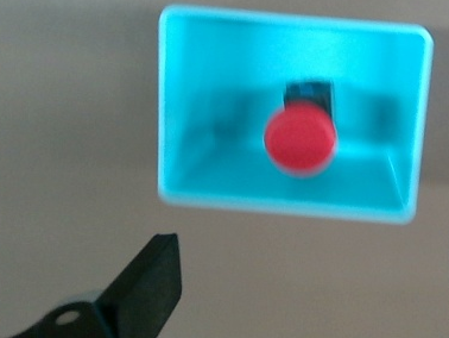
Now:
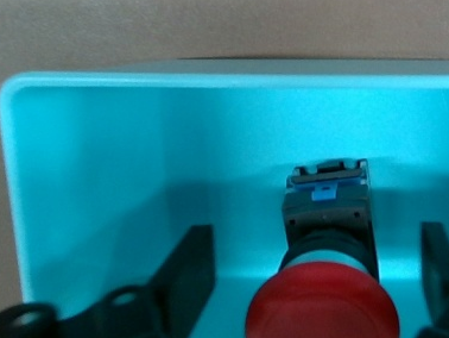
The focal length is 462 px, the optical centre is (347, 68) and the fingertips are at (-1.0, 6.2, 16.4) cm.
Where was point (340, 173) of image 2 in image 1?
[317, 86]
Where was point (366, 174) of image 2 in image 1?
[331, 86]
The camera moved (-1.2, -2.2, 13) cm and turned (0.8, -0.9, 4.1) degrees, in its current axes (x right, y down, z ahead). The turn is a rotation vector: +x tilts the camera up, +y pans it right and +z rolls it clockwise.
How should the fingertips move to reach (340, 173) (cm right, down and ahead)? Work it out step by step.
In image 1: (317, 86)
Lens distortion: small
Without the rotation = (317, 86) rotated by (-0.8, 0.9, -4.1) degrees = (326, 94)
Disparity in y = 94 - 173 = -79 px
Pixels from centre = 94 - 68 = 26 px
Depth = (focal length × move down - pixels from centre × move ahead) / disparity = (462 × (-2.2) - 26 × 13) / (-79) = (-1016.4 - 338) / (-79) = -1354.4 / (-79) = 17.1 cm
Right of the camera = (x - centre x) × depth / focal length = (340 - 347) × 17.1 / 462 = -0.3 cm
Down from the camera = (y - centre y) × depth / focal length = (173 - 68) × 17.1 / 462 = 3.9 cm
From the fingertips = (right, down, depth) - fingertips = (-0.3, 3.9, 17.1) - (-1.0, 6.2, 16.4) = (0.7, -2.3, 0.7) cm
Between the fingers? no
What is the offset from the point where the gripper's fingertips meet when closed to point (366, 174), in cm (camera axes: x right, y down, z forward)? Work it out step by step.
In image 1: (331, 86)
Lens distortion: small
Without the rotation = (331, 86) rotated by (-0.8, 0.9, -4.1) degrees = (340, 93)
Disparity in y = 93 - 174 = -81 px
Pixels from centre = 93 - 68 = 25 px
Depth = (focal length × move down - pixels from centre × move ahead) / disparity = (462 × (-2.2) - 25 × 13) / (-81) = (-1016.4 - 325) / (-81) = -1341.4 / (-81) = 16.6 cm
Right of the camera = (x - centre x) × depth / focal length = (366 - 347) × 16.6 / 462 = 0.7 cm
Down from the camera = (y - centre y) × depth / focal length = (174 - 68) × 16.6 / 462 = 3.8 cm
From the fingertips = (right, down, depth) - fingertips = (0.7, 3.8, 16.6) - (-1.0, 6.2, 16.4) = (1.7, -2.4, 0.2) cm
Between the fingers? no
